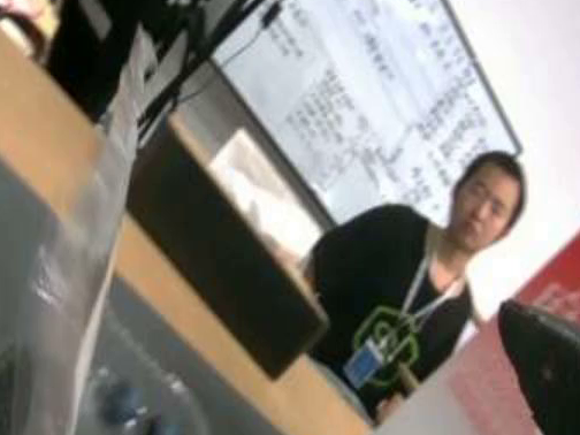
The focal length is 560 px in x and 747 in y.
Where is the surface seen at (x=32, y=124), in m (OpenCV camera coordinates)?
(-0.219, -0.060, 0.462)

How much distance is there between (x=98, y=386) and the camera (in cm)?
30.6

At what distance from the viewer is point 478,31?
2769 mm

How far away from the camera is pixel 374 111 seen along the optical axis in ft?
9.080

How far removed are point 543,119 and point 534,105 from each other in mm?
85

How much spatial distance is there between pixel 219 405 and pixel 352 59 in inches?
91.96

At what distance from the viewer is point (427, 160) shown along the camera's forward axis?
9.623 ft

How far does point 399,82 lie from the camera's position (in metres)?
2.751

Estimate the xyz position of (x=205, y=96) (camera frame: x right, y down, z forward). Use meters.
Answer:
(-0.398, -0.419, 2.639)

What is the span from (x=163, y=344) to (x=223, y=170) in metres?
0.201

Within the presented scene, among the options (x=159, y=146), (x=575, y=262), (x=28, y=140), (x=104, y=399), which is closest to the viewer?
(x=104, y=399)

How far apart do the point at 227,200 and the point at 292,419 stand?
7.16 inches

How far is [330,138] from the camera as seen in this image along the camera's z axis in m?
2.763

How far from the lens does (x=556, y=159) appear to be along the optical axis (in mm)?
3071

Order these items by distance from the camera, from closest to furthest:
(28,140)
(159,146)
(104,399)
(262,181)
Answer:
1. (104,399)
2. (28,140)
3. (159,146)
4. (262,181)

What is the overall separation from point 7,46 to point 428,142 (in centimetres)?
255.5

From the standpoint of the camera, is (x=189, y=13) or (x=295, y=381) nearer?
(x=295, y=381)

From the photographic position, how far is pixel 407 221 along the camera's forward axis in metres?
2.018

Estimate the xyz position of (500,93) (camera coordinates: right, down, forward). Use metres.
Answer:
(0.987, -0.432, 2.888)

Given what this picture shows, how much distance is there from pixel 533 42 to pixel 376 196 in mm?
875

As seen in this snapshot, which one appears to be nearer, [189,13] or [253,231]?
[253,231]

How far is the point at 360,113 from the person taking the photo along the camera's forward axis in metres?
2.754

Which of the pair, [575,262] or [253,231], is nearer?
[575,262]
